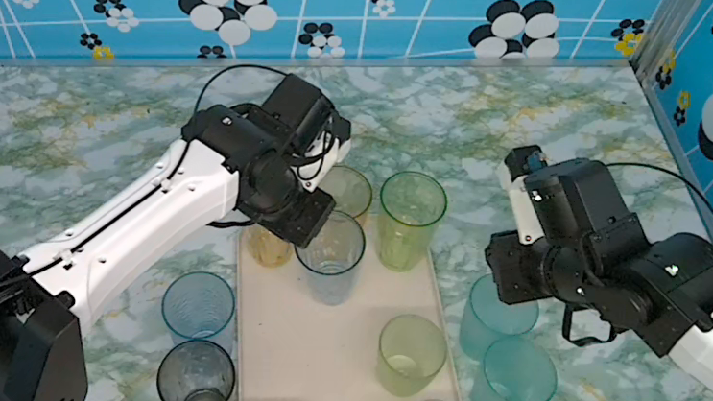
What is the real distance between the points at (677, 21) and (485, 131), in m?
0.37
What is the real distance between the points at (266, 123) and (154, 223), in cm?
17.7
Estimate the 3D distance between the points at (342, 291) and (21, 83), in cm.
65.1
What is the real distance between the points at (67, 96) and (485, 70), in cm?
72.0
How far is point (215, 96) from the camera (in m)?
1.19
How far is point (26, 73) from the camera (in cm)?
122.5
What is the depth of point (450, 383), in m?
0.87
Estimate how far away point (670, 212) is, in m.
1.04
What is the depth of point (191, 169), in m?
0.57
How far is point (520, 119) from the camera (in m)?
1.15
